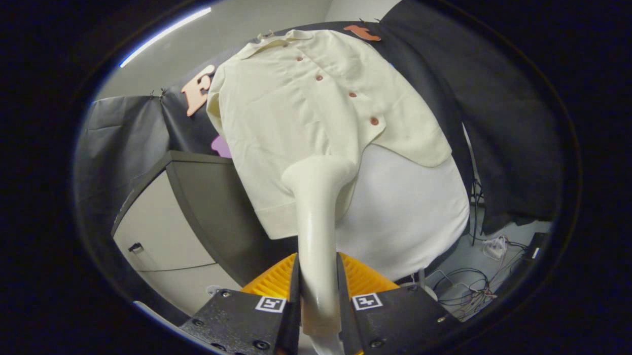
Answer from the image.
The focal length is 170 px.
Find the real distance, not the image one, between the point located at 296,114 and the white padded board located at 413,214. 285 millimeters.
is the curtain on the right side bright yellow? no, it's black
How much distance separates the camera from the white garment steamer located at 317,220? 141 millimeters.
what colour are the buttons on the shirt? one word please brown
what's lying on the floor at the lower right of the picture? some tangled cables
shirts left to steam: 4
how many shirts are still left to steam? there are 4 shirts left to steam.
